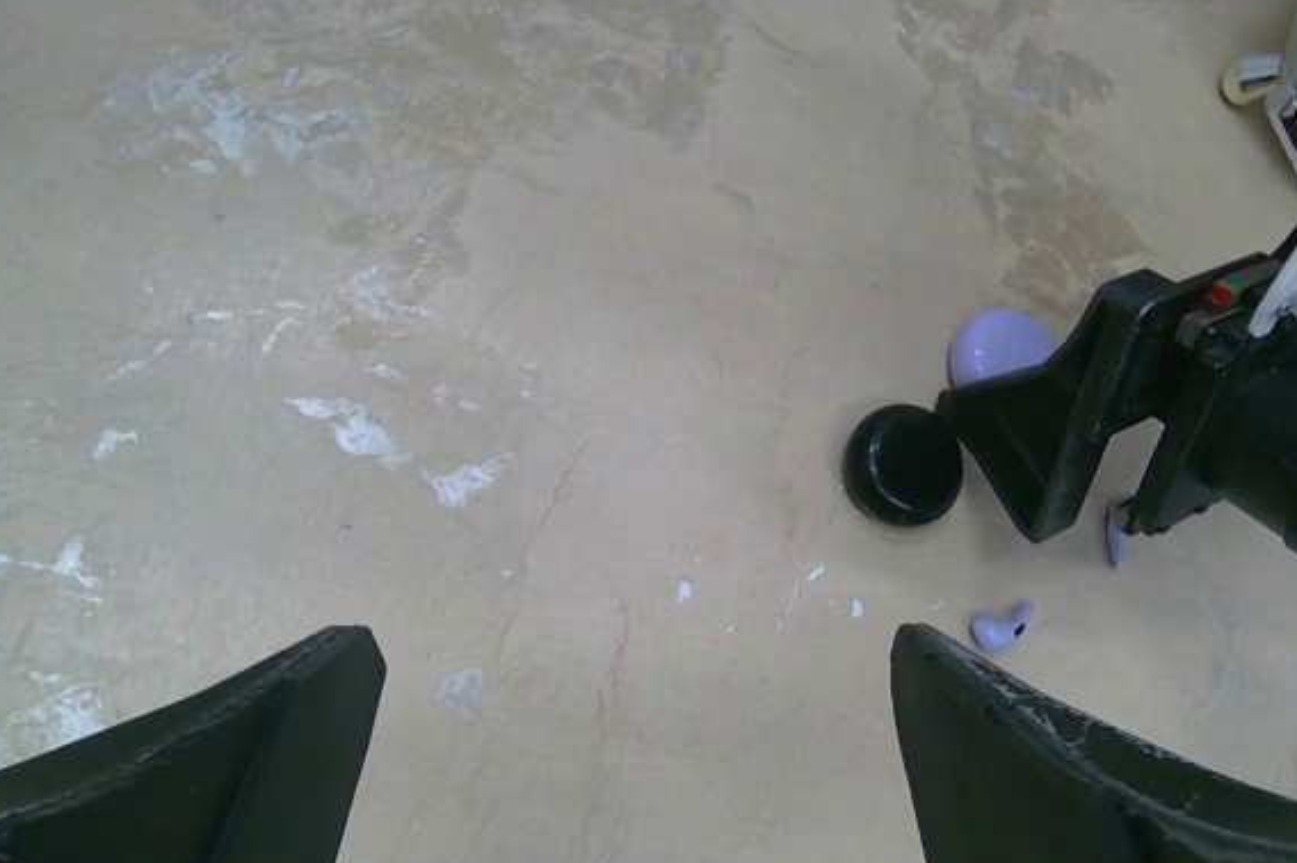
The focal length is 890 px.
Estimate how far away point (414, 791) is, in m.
0.28
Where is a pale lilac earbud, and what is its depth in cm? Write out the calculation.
Pixel: (1001, 624)
Endpoints: (973, 638), (1027, 622)
Span in the image = √((1027 − 973)² + (638 − 622)²) = 56 px
Physical span ≈ 2.3 cm
Depth = focal length × physical span ÷ span in the image = 890 × 2.3 ÷ 56 = 36.6 cm
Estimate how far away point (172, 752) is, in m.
0.09
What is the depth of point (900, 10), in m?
0.41
